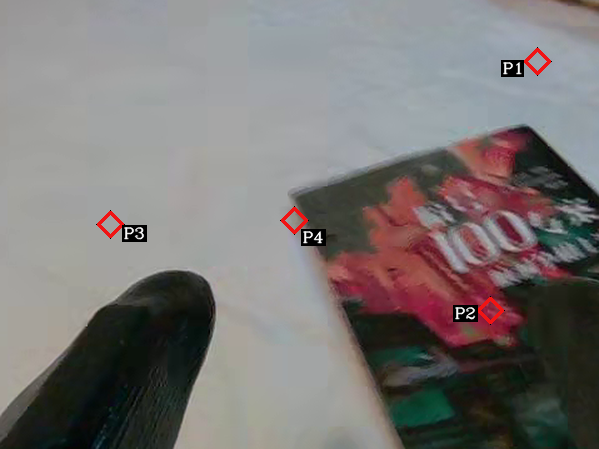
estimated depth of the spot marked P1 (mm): 342
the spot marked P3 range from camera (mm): 280
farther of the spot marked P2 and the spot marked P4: spot marked P4
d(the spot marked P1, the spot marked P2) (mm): 220
